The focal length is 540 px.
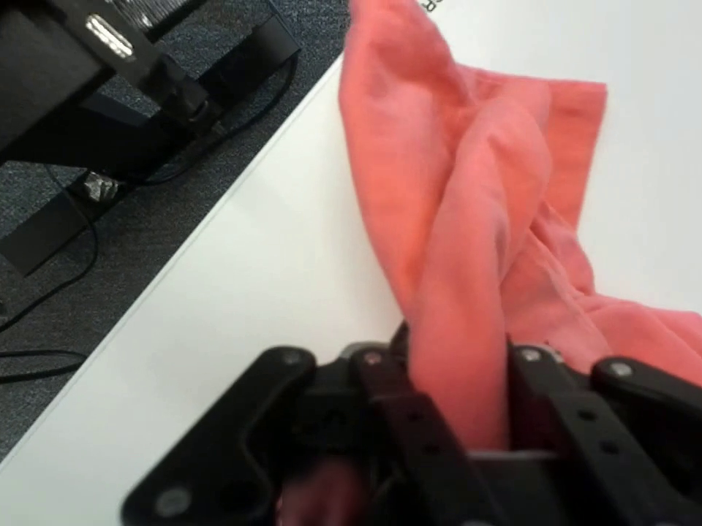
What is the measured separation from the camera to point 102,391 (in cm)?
27.6

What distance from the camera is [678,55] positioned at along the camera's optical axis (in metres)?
0.28

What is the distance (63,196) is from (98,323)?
0.24 metres

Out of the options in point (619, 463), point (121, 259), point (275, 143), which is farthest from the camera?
point (121, 259)

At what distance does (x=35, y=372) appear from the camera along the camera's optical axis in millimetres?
997

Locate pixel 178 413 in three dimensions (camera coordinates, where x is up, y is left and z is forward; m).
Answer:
(-0.080, 0.091, 0.282)

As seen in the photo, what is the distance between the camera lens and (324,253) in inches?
10.91

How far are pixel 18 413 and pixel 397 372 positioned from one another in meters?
1.12

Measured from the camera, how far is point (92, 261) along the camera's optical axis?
976 mm

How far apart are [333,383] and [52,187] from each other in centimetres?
101.1

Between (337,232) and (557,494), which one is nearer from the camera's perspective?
(557,494)

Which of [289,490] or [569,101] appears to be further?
[569,101]

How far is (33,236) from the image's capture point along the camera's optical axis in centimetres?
92.0

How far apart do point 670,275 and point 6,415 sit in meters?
1.12

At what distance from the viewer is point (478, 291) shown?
13.0 cm

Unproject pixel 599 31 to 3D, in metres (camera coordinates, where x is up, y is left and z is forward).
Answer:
(0.117, -0.125, 0.273)

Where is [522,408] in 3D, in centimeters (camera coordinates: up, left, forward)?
(-3.0, -3.6, 11.2)

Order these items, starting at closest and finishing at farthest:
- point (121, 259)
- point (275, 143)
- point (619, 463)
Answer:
point (619, 463) < point (275, 143) < point (121, 259)

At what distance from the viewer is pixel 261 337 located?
280 mm

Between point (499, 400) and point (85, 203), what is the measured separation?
947 mm

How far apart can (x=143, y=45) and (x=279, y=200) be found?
0.316 ft

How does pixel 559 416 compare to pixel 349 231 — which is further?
pixel 349 231

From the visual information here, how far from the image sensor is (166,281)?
0.27 m
